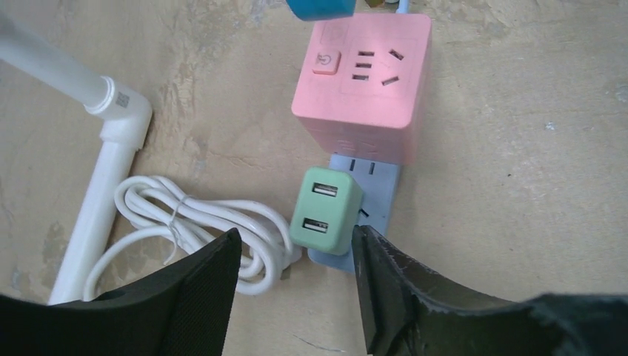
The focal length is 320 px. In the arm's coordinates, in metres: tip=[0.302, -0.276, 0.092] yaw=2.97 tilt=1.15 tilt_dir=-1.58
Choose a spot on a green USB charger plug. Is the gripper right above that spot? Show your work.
Green USB charger plug: at (330, 194)
Where the gripper would land: (305, 234)
Offset right in the image ≈ 0.012 m
Offset up in the image ≈ 0.019 m
Image right, in the arm's axes = (cos(yaw), sin(yaw)) = (cos(2.97), sin(2.97)) = (-0.985, 0.171)
Image up, in the arm's axes = (-sin(yaw), cos(yaw)) = (-0.171, -0.985)
Move = offset right · image right + offset up · image up = 0.012 · (-0.985, 0.171) + 0.019 · (-0.171, -0.985) = (-0.015, -0.017) m
New position = tip + move = (0.302, -0.276) + (-0.015, -0.017) = (0.287, -0.293) m
Length of the move = √((-0.015)² + (-0.017)²) = 0.023 m
Lined up (within 0.02 m)? 0.023 ≥ 0.02, so no
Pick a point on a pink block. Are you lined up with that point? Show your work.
Pink block: at (358, 104)
Where the gripper would land: (305, 234)
Offset right in the image ≈ 0.030 m
Offset up in the image ≈ 0.057 m
Image right, in the arm's axes = (cos(yaw), sin(yaw)) = (cos(2.97), sin(2.97)) = (-0.985, 0.171)
Image up, in the arm's axes = (-sin(yaw), cos(yaw)) = (-0.171, -0.985)
Move = offset right · image right + offset up · image up = 0.030 · (-0.985, 0.171) + 0.057 · (-0.171, -0.985) = (-0.039, -0.051) m
New position = tip + move = (0.302, -0.276) + (-0.039, -0.051) = (0.263, -0.327) m
Length of the move = √((-0.039)² + (-0.051)²) = 0.064 m
Lined up (within 0.02 m)? 0.064 ≥ 0.02, so no
